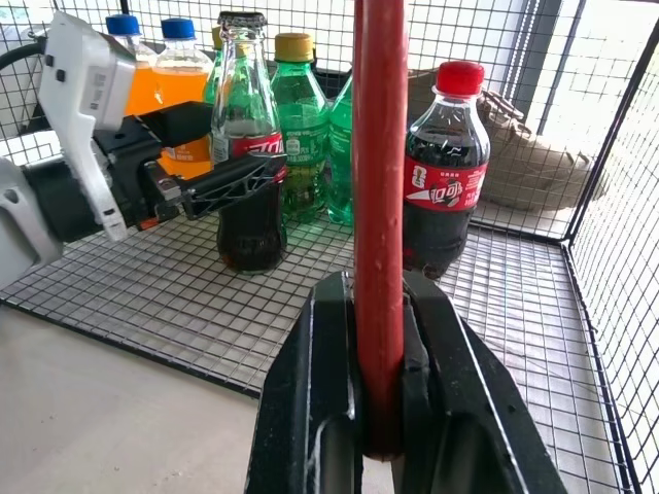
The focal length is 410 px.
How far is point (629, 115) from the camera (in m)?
0.299
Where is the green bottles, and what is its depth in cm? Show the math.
Pixel: (304, 135)
Endpoints: (294, 34), (311, 220)
Span in pixels = sqrt((311 - 294)^2 + (220 - 34)^2) = 187 px
Actual span ≈ 15.0 cm
Distance from the camera = focal length * actual span / span in pixels = 410 * 15.0 / 187 = 32.9 cm
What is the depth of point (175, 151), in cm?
39.0
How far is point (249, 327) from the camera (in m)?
0.265
